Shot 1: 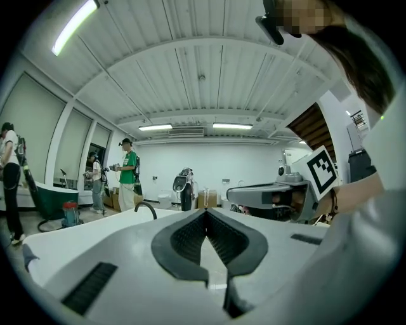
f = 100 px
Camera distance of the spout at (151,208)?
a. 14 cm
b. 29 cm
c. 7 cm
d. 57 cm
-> d.
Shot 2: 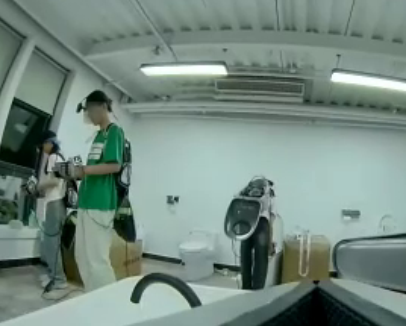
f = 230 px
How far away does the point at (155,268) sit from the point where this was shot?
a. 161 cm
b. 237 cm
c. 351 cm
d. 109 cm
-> c.
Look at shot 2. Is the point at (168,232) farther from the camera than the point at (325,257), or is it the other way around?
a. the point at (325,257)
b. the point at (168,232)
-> b.
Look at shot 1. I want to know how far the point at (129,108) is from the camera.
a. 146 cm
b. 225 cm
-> b.
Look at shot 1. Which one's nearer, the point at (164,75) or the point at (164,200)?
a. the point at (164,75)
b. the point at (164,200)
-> a.
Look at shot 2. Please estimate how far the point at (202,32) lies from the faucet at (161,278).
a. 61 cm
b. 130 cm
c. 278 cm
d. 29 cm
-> c.
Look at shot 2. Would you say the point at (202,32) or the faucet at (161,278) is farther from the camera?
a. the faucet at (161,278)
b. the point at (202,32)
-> b.
